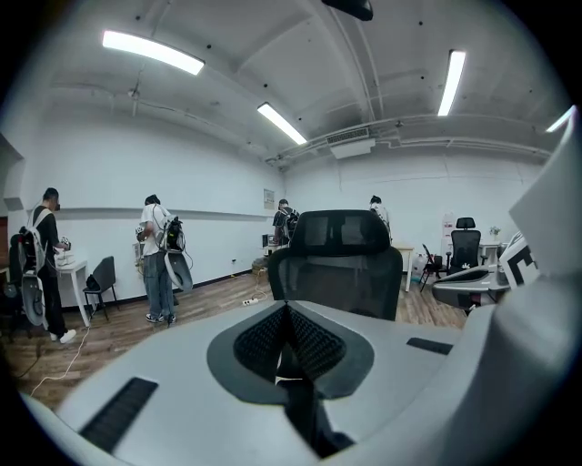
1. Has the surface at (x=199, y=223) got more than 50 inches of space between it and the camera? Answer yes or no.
Yes
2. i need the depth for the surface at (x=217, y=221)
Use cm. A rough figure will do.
270 centimetres
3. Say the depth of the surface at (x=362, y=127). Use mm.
2119 millimetres
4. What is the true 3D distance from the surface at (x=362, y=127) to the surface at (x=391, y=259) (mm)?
2934 millimetres
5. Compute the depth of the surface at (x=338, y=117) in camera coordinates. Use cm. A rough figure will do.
239 centimetres
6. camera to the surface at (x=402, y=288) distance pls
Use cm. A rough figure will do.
199 centimetres
